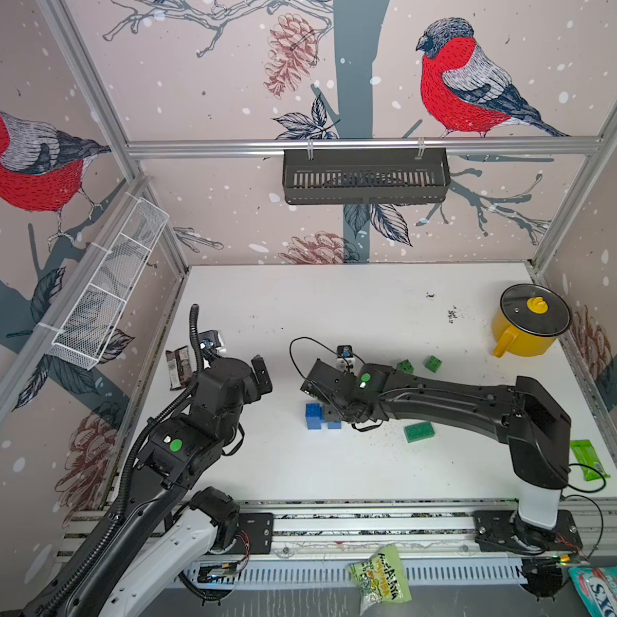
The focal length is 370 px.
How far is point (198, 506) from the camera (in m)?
0.648
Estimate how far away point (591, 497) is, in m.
0.694
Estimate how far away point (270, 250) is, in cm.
123.4
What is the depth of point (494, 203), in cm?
110.6
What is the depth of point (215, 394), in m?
0.509
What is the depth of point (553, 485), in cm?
47.4
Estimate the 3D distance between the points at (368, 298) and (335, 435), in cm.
42.3
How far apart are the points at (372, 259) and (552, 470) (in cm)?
88.6
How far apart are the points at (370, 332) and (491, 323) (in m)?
0.351
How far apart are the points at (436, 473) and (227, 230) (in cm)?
89.9
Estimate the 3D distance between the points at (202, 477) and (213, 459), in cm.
2.8
